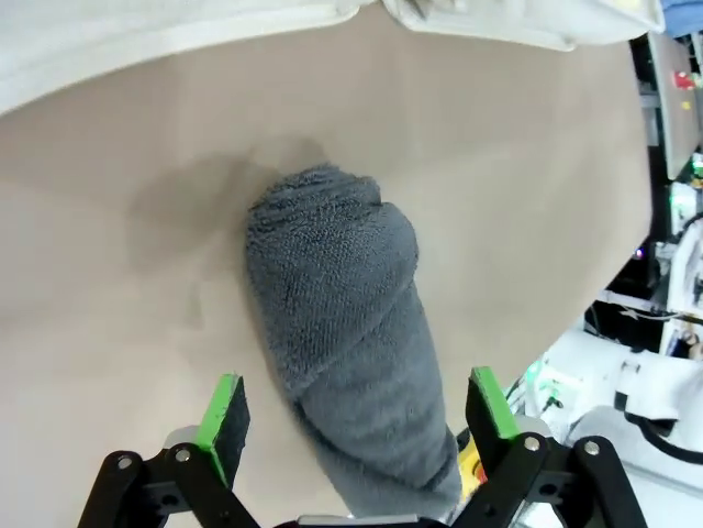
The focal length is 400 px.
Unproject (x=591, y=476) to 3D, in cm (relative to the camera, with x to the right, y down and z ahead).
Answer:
(6.2, 5.4, 8.0)

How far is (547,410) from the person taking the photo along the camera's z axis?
0.641 meters

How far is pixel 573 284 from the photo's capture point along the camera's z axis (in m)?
0.407

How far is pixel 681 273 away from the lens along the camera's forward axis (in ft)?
4.539

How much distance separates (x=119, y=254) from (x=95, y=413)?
8.0 cm

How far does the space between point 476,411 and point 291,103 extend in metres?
0.171

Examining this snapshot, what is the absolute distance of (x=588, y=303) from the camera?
1.448 ft

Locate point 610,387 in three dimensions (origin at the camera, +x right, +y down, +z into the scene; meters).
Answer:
(0.431, 0.196, 0.547)

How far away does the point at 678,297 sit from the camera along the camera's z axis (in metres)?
1.391

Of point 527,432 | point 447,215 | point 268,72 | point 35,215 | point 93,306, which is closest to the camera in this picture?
point 527,432

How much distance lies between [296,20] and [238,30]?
0.033 meters

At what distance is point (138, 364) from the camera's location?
171 millimetres

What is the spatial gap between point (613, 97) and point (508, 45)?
0.934 feet

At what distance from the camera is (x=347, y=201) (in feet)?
0.503

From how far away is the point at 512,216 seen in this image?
1.042ft

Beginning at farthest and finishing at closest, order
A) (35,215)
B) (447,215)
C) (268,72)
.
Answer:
1. (447,215)
2. (268,72)
3. (35,215)

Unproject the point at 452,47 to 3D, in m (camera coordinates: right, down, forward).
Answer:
(0.074, -0.164, 0.257)

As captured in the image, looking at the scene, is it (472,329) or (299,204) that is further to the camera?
(472,329)

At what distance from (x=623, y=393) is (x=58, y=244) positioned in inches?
28.61

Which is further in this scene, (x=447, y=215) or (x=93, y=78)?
(x=447, y=215)

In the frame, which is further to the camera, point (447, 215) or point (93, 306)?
point (447, 215)

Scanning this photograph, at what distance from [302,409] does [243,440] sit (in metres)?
0.056

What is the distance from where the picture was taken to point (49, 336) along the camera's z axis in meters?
0.144
